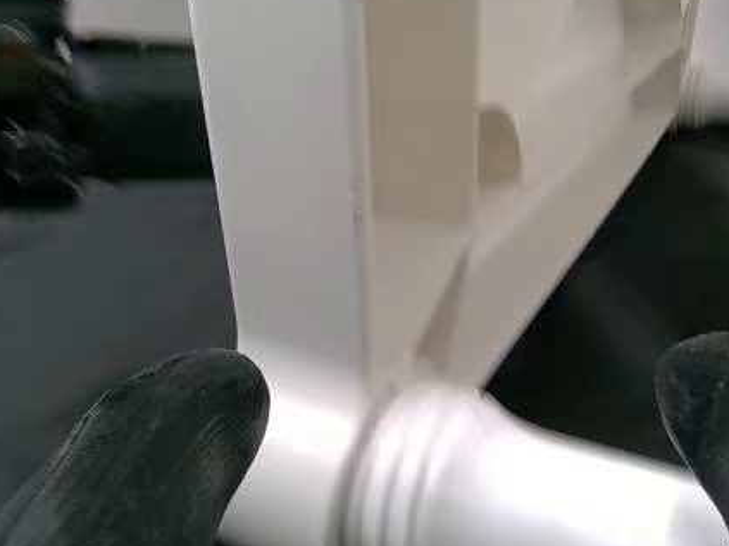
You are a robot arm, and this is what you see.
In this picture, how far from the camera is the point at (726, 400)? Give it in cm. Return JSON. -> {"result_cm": 8.2}
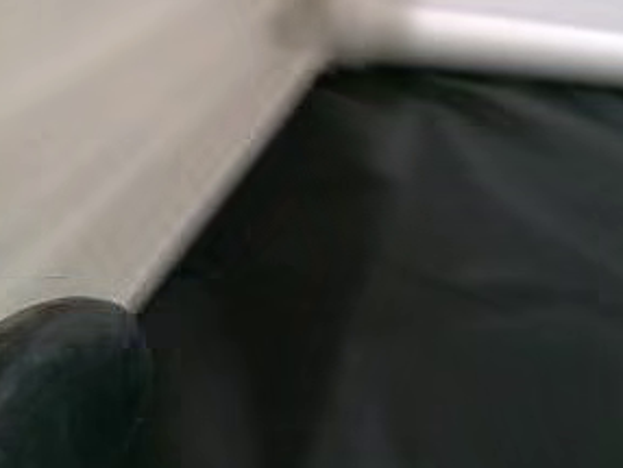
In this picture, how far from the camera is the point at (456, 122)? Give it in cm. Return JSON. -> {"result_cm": 45.7}
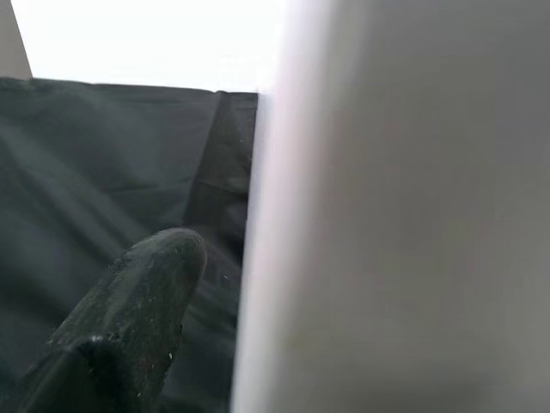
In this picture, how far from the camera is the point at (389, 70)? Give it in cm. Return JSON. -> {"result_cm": 6.1}
